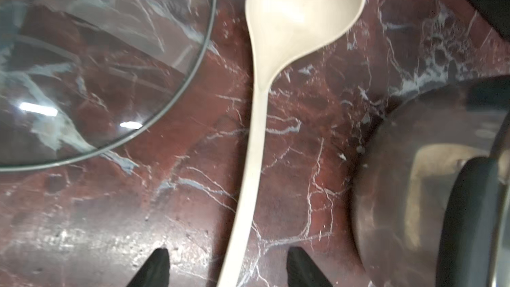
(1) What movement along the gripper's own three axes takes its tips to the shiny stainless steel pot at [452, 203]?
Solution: 106mm to the right, then 9mm up, then 18mm forward
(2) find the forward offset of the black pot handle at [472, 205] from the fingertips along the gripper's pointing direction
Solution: 14mm
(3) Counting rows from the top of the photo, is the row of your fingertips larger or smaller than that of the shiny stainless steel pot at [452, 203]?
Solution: larger
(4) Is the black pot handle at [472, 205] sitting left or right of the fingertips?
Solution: right
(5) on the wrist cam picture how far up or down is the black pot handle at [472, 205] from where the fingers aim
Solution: 13mm up
